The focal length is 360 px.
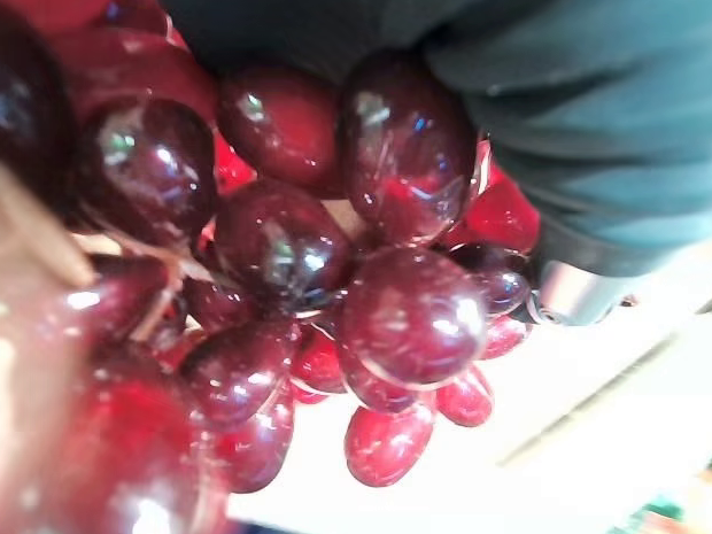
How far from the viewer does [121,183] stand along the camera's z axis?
0.06 meters

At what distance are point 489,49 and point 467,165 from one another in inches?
0.77

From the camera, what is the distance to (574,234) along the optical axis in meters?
0.06

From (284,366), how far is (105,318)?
32 mm

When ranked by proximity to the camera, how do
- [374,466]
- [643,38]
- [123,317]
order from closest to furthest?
[643,38], [123,317], [374,466]

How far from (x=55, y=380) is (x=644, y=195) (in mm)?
85

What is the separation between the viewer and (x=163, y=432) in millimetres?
54

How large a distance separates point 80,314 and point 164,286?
0.02 metres

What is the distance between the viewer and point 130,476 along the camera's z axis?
0.160 feet

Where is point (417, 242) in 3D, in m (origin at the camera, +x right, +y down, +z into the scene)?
(0.012, -0.005, 0.071)

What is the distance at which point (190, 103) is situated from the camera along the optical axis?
0.07 meters

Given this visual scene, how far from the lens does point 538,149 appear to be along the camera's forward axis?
51 mm

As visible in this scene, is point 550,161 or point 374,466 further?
point 374,466

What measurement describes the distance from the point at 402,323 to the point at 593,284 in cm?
3.8

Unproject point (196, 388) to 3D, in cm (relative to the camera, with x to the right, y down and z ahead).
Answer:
(-2.8, 2.2, 6.4)

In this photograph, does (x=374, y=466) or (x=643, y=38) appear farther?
(x=374, y=466)

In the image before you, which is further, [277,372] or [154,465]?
[277,372]

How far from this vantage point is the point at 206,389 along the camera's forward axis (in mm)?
63

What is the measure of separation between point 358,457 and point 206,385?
0.162 feet

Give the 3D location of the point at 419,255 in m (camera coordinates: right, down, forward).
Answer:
(0.011, -0.002, 0.064)

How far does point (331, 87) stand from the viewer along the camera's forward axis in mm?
70

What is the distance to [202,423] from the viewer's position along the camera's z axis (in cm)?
6.2

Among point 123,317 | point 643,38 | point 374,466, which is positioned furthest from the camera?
point 374,466
